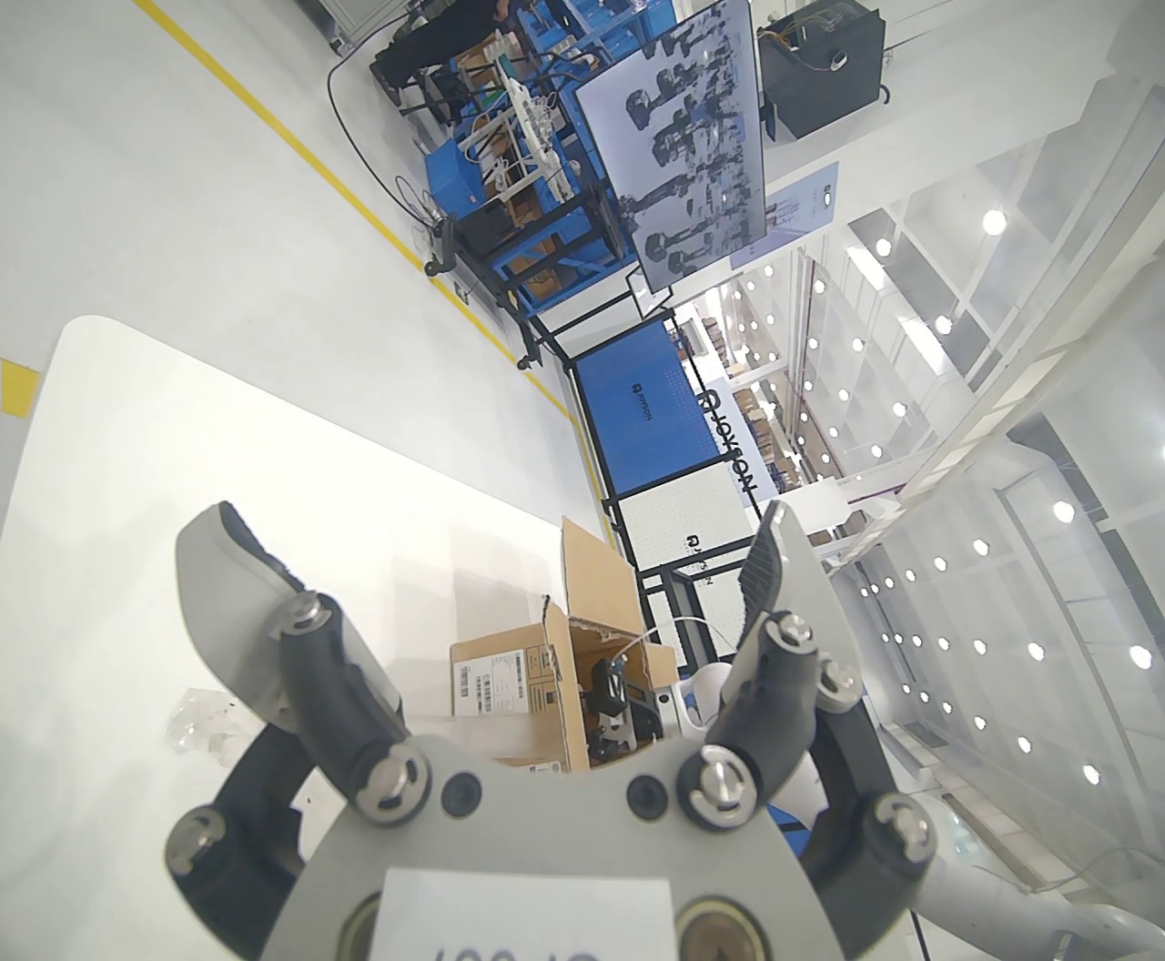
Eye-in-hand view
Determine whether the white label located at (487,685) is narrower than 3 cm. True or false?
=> false
